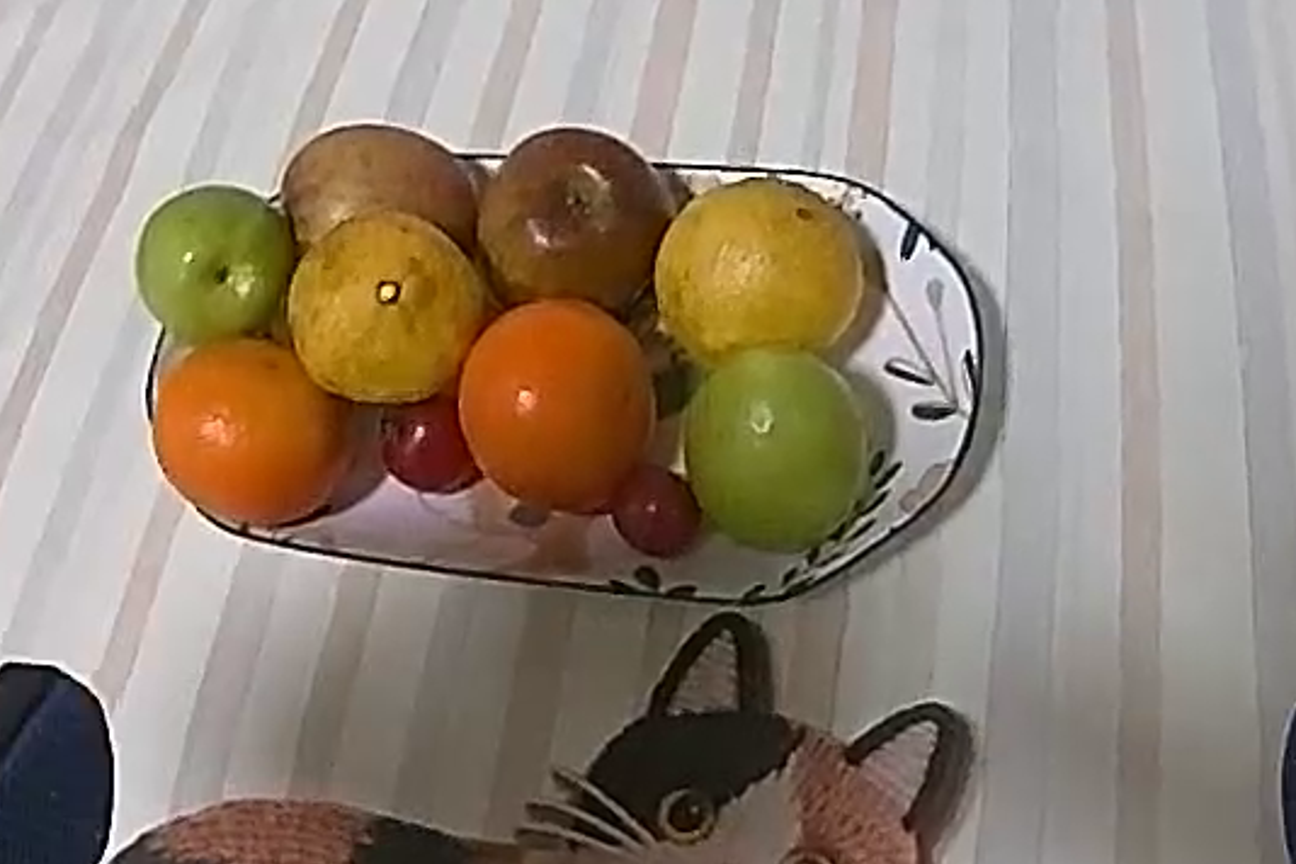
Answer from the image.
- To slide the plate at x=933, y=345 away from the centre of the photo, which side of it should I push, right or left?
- left
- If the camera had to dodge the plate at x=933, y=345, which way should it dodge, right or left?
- left
